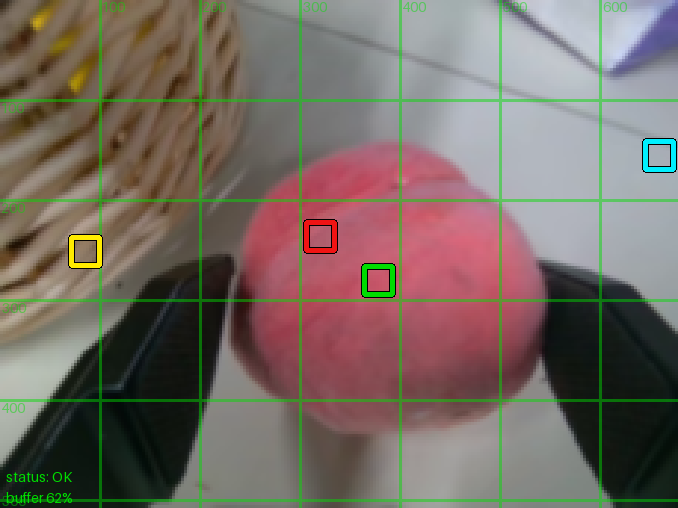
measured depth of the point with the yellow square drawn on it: 10.6 centimetres.
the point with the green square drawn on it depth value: 7.1 centimetres.
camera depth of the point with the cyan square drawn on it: 17.4 centimetres.
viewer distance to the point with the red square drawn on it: 8.3 centimetres.
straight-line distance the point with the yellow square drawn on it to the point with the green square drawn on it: 8.0 centimetres.
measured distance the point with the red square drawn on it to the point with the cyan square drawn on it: 17.2 centimetres.
